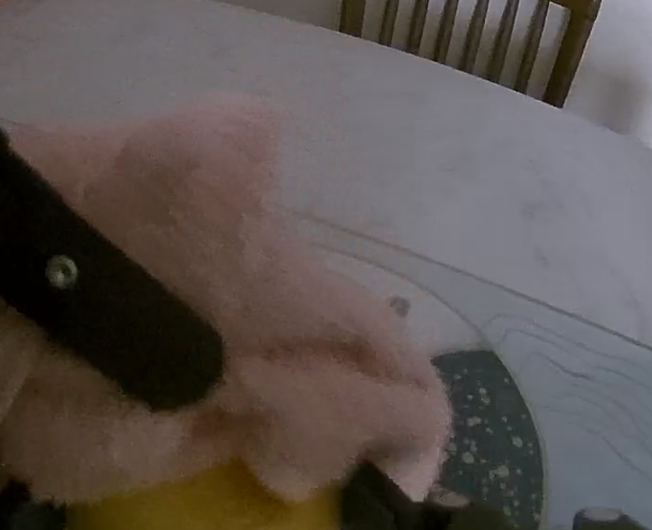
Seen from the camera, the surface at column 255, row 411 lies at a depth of 12.8 cm.
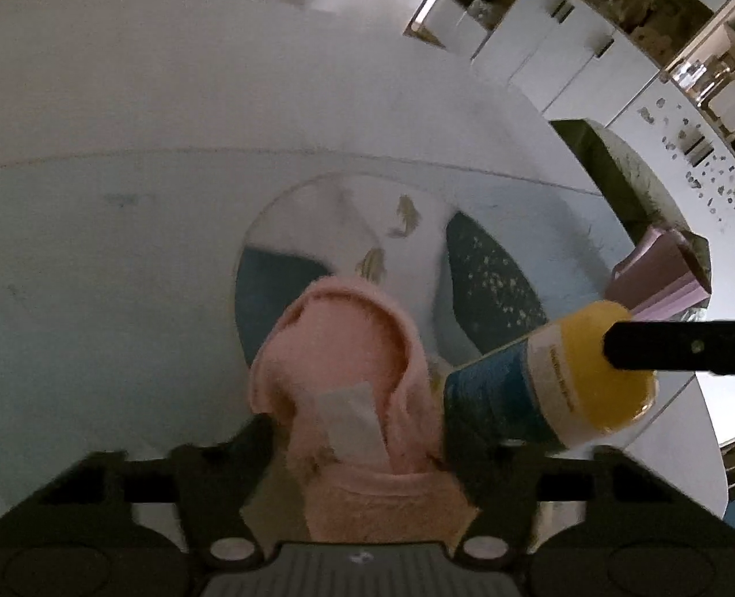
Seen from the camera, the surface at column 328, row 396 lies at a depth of 12.2 cm.
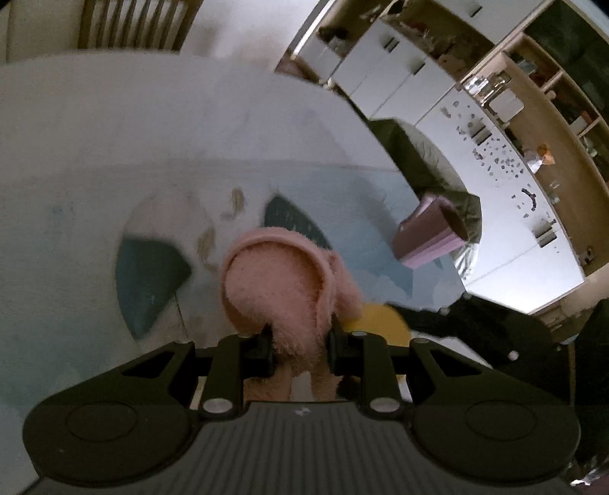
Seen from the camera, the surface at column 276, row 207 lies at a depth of 32.9 cm.
